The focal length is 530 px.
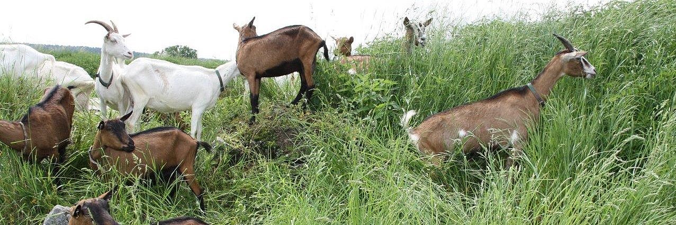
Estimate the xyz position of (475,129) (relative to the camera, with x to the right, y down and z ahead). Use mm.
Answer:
(1173, 149, 4504)

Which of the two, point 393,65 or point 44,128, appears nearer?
point 44,128

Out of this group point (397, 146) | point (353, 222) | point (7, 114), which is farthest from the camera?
point (7, 114)

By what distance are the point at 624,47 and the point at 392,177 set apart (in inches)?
147

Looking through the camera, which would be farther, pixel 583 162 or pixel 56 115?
pixel 56 115

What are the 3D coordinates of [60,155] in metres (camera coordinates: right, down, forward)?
(-2.47, 0.38, 4.70)

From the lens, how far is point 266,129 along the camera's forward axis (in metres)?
5.63

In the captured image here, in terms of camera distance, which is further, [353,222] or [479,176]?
[479,176]

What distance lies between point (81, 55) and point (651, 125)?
861 inches

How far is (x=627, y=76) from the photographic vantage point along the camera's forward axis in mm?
5512

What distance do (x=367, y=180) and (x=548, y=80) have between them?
2.01 metres

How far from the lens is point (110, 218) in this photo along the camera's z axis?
326 cm

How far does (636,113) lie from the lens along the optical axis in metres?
5.03

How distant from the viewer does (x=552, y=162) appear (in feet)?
13.5

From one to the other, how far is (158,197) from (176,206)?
176 millimetres

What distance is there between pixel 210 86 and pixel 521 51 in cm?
361

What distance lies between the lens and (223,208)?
472 centimetres

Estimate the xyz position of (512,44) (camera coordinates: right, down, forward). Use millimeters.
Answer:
(2069, -805, 6277)

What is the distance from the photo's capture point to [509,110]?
14.9 feet

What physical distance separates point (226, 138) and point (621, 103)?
147 inches

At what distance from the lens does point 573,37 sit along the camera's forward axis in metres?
6.22

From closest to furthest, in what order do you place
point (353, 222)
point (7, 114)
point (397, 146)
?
1. point (353, 222)
2. point (397, 146)
3. point (7, 114)

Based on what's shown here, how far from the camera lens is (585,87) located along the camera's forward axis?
16.0ft
